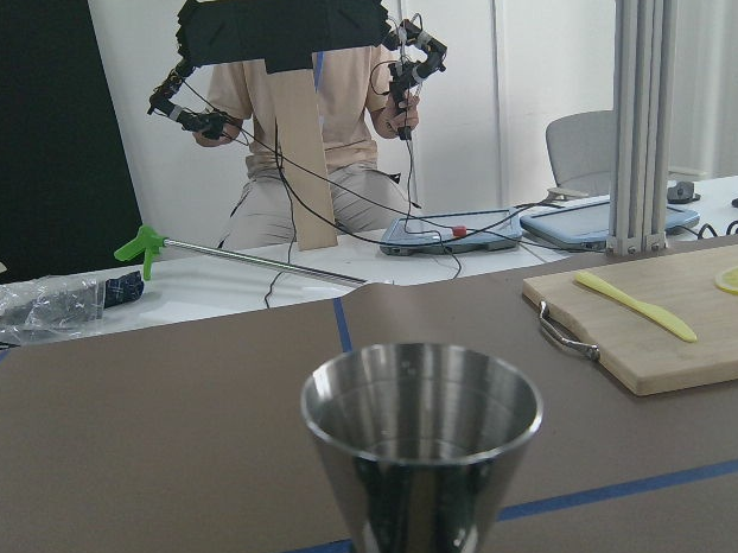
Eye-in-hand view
Does the surface at <730, 322> or the surface at <375, 152> sit farther from the camera? The surface at <375, 152> is more distant.
How far does the camera sit from the surface at <228, 45> in cm? Roughly 114.3 cm from the viewpoint.
Distance of the surface at <1, 78> from camera < 400 cm? Write 1 for yes and 0 for no. 1
Depth comparison between the surface at <122, 18> and the surface at <156, 420>: which is farther? The surface at <122, 18> sits farther back.
The surface at <239, 16> is less than 200 cm from camera, true? Write 1 for yes and 0 for no. 1
Tell me how far it is between the surface at <730, 322> and the surface at <122, 18>. I need it in cm. ~243.3 cm
